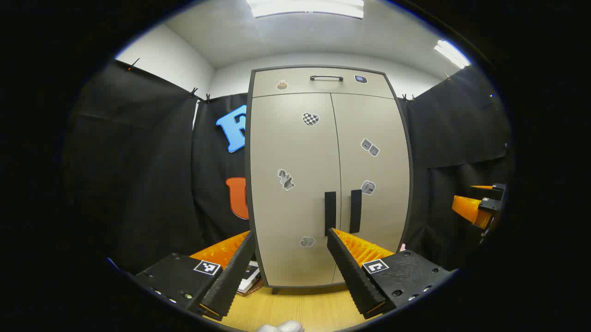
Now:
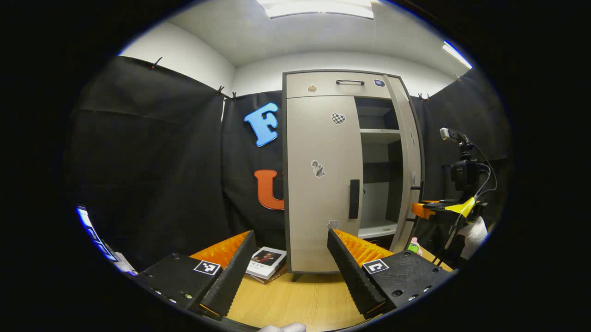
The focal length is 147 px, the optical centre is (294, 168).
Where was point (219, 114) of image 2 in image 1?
[190, 117]
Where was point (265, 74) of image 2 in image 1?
[243, 76]
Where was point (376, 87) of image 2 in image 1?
[357, 83]
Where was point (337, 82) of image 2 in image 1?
[311, 78]
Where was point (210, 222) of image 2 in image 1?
[184, 233]
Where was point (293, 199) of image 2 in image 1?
[260, 212]
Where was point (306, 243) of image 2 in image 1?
[280, 259]
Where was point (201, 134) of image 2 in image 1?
[171, 139]
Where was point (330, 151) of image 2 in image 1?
[300, 156]
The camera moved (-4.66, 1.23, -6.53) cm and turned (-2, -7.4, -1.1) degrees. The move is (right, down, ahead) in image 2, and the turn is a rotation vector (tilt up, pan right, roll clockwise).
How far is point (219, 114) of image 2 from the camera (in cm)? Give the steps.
Same point in image 1: (190, 117)
Lens distortion: too large to triangulate
Depth by eye ≈ 89.1 cm
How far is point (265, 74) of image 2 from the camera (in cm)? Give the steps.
Same point in image 1: (243, 76)
Lens distortion: too large to triangulate
Depth by eye ≈ 134.9 cm
